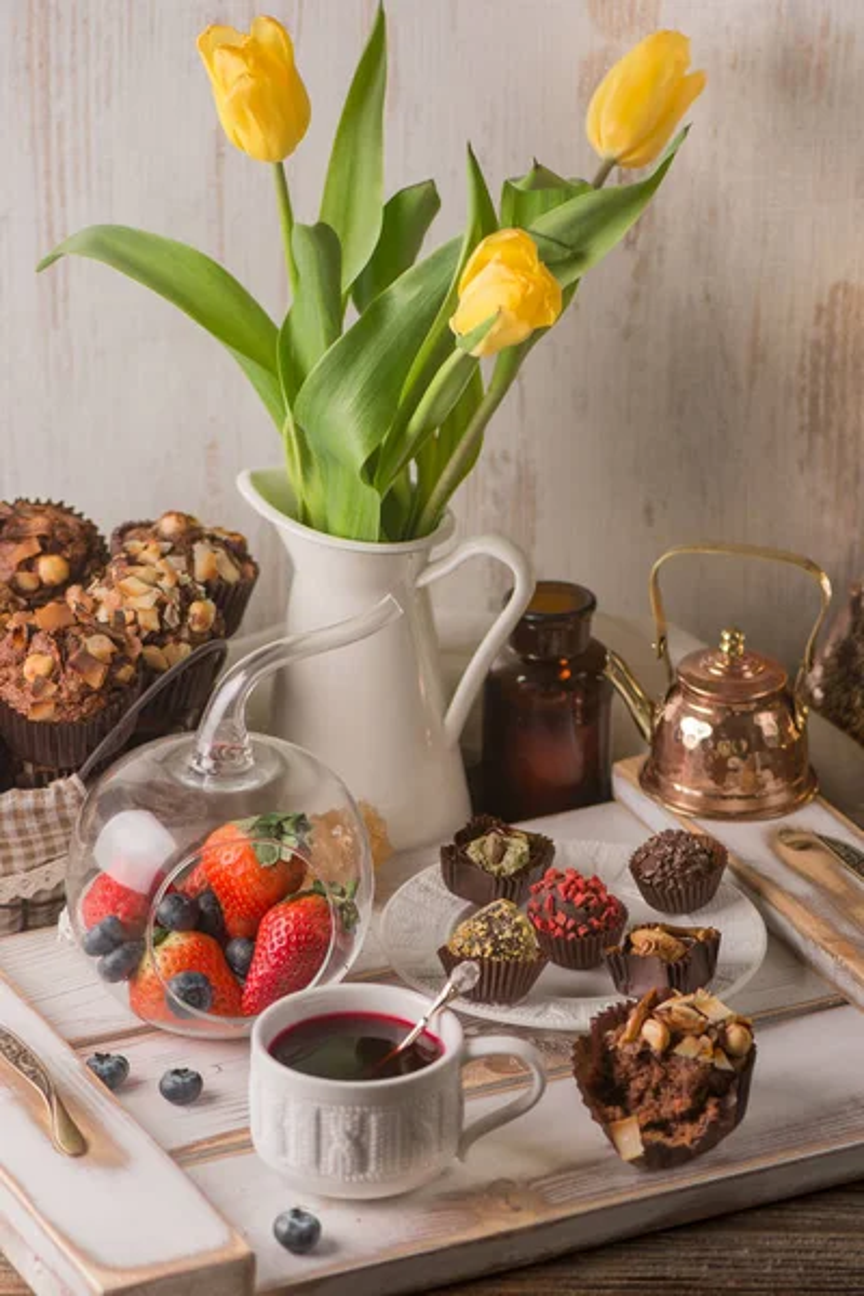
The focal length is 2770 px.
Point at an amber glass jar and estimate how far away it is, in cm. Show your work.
Location: (547, 711)
Opposite edges: (532, 817), (564, 582)
Size in pixels = sqrt((564 - 532)^2 + (817 - 582)^2) = 237 px
Actual size: about 10.9 cm
Depth = focal length * actual size / size in pixels = 2770 * 10.9 / 237 = 127.4 cm
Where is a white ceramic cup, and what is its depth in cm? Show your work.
Location: (372, 1109)
Opposite edges: (251, 1113), (545, 1085)
Size in pixels = sqrt((545 - 251)^2 + (1113 - 1085)^2) = 295 px
Actual size: about 10.3 cm
Depth = focal length * actual size / size in pixels = 2770 * 10.3 / 295 = 96.7 cm
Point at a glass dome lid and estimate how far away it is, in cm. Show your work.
Location: (223, 862)
Opposite edges: (154, 1022), (387, 599)
Size in pixels = sqrt((387 - 154)^2 + (1022 - 599)^2) = 483 px
Actual size: about 18.7 cm
Depth = focal length * actual size / size in pixels = 2770 * 18.7 / 483 = 107.2 cm
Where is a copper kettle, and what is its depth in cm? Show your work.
Location: (724, 713)
Opposite edges: (724, 545), (726, 817)
Size in pixels = sqrt((726 - 724)^2 + (817 - 545)^2) = 272 px
Actual size: about 12.0 cm
Depth = focal length * actual size / size in pixels = 2770 * 12.0 / 272 = 122.2 cm
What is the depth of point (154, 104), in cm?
127.3
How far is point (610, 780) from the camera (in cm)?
130.3
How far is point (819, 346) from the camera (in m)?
1.359
